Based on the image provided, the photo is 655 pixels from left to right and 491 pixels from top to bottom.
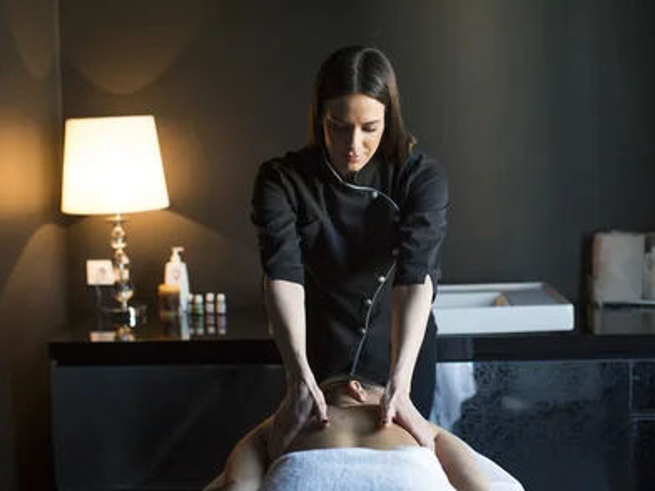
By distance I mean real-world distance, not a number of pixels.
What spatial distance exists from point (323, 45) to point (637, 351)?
4.37 feet

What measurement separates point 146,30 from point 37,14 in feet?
1.10

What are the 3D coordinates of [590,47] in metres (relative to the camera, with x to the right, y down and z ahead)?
(0.82, -0.62, 3.29)

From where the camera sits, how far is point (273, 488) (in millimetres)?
1643

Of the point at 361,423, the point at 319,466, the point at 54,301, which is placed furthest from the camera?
the point at 54,301

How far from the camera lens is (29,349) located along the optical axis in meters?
3.13

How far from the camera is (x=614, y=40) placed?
3.28 metres

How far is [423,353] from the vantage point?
97.7 inches

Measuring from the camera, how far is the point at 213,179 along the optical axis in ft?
11.2

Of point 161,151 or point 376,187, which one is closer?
point 376,187

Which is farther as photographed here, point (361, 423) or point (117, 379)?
point (117, 379)

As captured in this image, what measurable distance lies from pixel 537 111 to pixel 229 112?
38.1 inches

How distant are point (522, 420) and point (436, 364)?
273 millimetres

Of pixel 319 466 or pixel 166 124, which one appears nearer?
pixel 319 466

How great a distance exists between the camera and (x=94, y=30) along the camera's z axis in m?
3.38

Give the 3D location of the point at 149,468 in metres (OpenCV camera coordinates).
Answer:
(-0.48, 0.60, 2.91)

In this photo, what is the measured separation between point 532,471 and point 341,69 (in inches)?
52.4

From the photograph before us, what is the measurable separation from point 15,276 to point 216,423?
2.33 feet

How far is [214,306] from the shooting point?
3207mm

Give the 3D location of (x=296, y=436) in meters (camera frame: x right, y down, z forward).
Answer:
(-0.06, 0.35, 1.96)

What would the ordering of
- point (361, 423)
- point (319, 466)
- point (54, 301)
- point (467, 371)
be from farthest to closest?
point (54, 301)
point (467, 371)
point (361, 423)
point (319, 466)

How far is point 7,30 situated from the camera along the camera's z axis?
117 inches

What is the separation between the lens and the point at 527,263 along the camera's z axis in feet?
11.1
